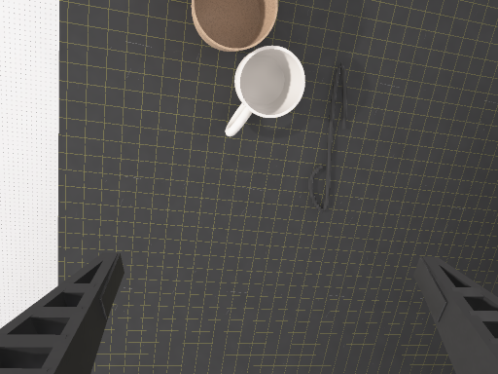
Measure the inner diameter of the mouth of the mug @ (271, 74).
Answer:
about 7 cm
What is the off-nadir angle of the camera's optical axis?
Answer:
about 20°
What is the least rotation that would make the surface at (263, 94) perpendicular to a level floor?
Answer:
about 90°
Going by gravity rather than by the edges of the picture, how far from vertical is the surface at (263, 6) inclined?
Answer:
about 4°
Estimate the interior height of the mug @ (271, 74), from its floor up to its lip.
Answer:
about 6 cm
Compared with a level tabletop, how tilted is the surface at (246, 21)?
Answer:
about 0°
